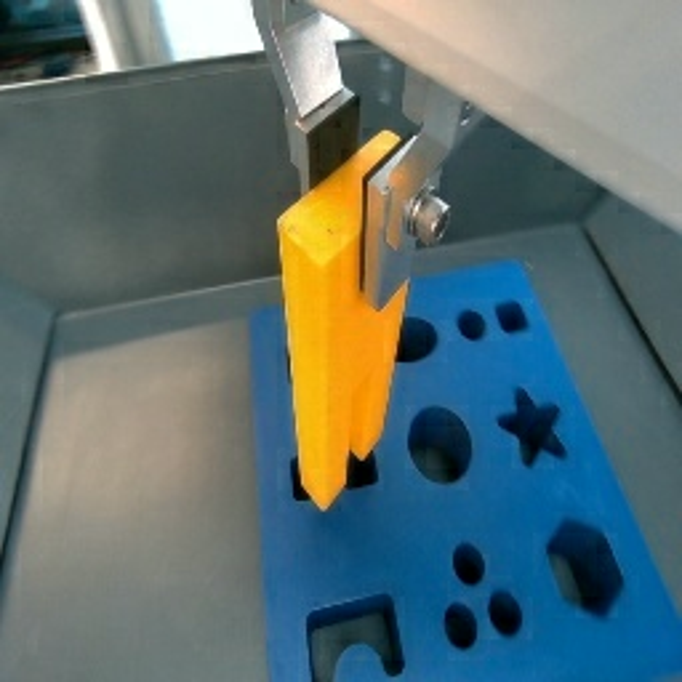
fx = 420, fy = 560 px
Distance of point column 478, row 590 from the lens, in cm? Answer: 23.8
For this image, determine the depth of point column 398, row 387. Give it in cm. Answer: 29.7
Is point column 198, row 486 less than 20 centimetres out from the lens? Answer: no
How far back from the lens is point column 153, row 198, in cm? Answer: 35.2
Which is closer: point column 347, row 435, point column 107, row 27? Answer: point column 347, row 435
